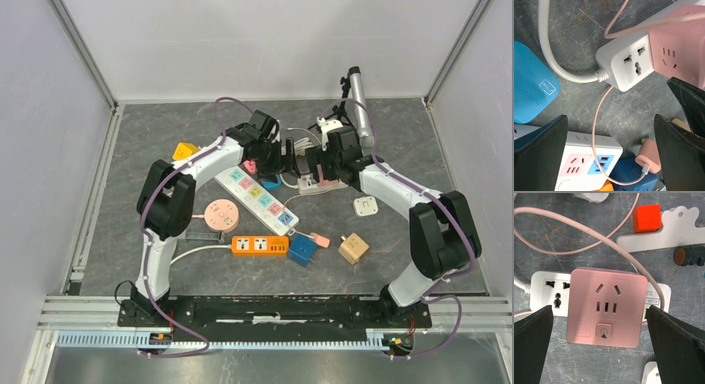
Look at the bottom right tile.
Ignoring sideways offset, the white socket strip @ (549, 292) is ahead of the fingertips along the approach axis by 36 mm.
